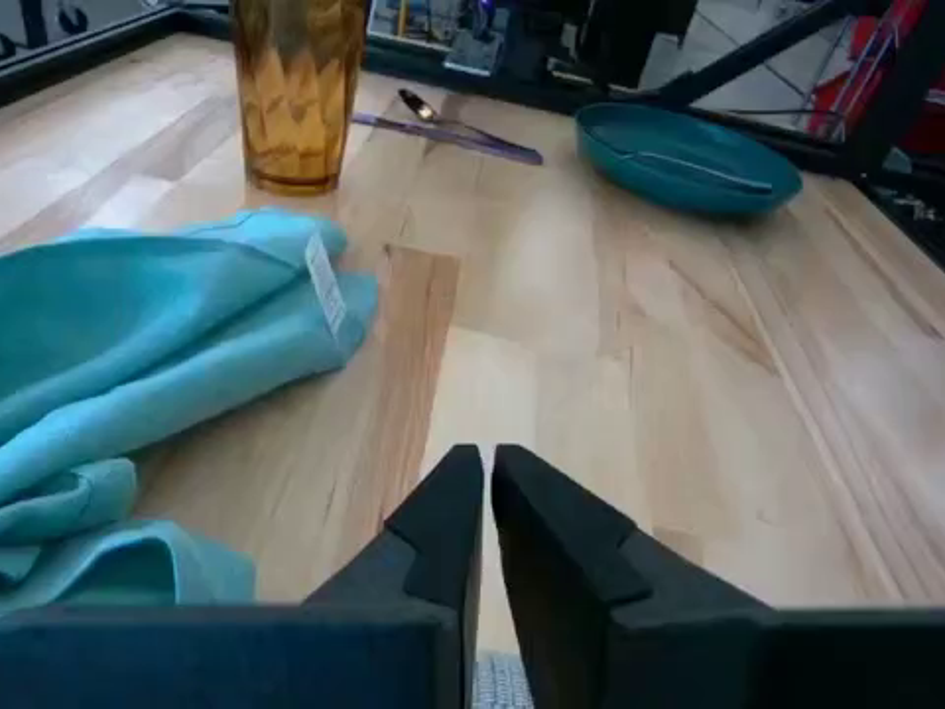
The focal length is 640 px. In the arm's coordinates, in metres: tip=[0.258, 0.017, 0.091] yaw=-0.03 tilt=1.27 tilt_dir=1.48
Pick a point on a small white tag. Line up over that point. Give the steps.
Small white tag: pixel (317, 257)
Going straight down, the gripper lands: below the picture
Offset right in the picture ≈ -0.051 m
Offset up in the picture ≈ 0.192 m
Picture right, in the arm's axes = (cos(yaw), sin(yaw)) = (cos(-0.03), sin(-0.03)) = (1.000, -0.030)
Picture up, in the arm's axes = (-sin(yaw), cos(yaw)) = (0.030, 1.000)
Move = offset right * picture right + offset up * picture up = -0.051 * (1.000, -0.030) + 0.192 * (0.030, 1.000) = (-0.045, 0.194) m
New position = tip + move = (0.258, 0.017) + (-0.045, 0.194) = (0.213, 0.211) m
Length of the move = sqrt((-0.045)^2 + 0.194^2) = 0.199 m
Lined up to begin with (within 0.02 m)? 0.199 >= 0.02, so no
